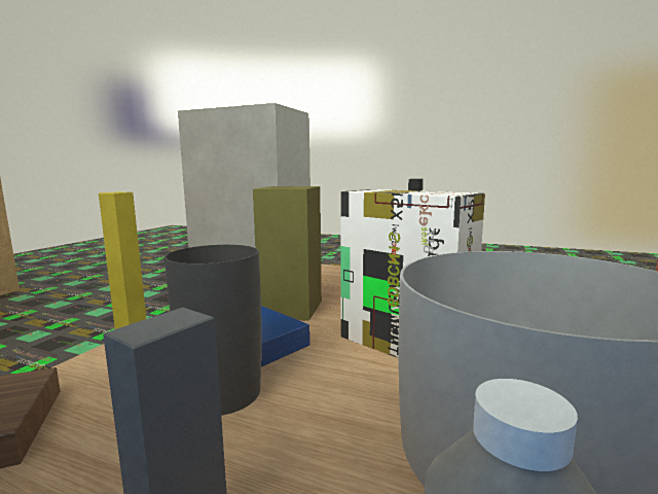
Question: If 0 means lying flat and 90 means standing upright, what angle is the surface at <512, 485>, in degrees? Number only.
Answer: 55

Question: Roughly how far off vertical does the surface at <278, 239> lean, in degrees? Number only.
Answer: 0

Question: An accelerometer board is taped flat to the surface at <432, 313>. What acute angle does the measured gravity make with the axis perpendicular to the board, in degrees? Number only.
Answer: 90

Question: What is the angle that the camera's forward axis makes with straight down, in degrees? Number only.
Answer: 79

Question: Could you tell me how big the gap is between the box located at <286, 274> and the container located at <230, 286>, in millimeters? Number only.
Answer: 143

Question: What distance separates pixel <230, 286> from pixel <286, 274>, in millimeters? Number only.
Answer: 215

